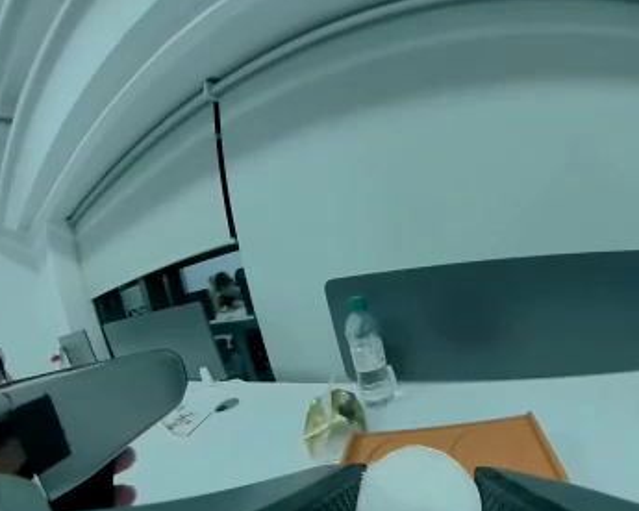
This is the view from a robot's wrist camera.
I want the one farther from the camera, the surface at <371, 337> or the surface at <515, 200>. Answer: I'd go with the surface at <515, 200>.
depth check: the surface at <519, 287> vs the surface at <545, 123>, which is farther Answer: The surface at <545, 123> lies farther out.
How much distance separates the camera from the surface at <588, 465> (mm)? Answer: Close to 182 millimetres.
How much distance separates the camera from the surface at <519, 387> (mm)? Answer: That's 405 millimetres.
